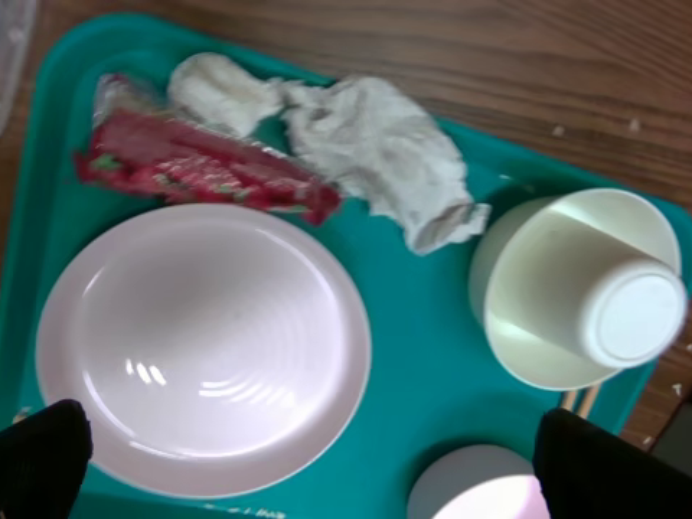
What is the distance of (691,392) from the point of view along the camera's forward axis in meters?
0.378

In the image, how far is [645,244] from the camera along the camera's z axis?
0.273 meters

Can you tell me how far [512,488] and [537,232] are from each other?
209mm

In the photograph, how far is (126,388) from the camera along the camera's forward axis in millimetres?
272

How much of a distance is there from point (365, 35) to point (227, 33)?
0.243 ft

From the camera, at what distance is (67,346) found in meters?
0.251

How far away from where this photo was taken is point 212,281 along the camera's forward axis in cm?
26.6

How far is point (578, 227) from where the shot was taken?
262 millimetres

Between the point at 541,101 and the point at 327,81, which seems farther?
the point at 541,101

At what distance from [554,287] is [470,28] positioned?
15.0 cm

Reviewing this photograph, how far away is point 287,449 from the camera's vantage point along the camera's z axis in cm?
30.1

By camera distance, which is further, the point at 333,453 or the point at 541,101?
the point at 333,453

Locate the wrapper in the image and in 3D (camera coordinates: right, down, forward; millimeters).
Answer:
[198,165], at (-72, -46, 223)

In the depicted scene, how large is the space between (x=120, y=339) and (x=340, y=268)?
0.441ft

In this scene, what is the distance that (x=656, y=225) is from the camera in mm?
267

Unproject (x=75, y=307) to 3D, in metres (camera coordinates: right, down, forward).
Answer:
(-0.149, 0.027, 0.247)

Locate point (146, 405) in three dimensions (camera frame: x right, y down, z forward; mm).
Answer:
(-123, 90, 279)

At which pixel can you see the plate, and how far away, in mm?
(205, 339), 275 mm

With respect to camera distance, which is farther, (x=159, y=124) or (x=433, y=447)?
(x=433, y=447)
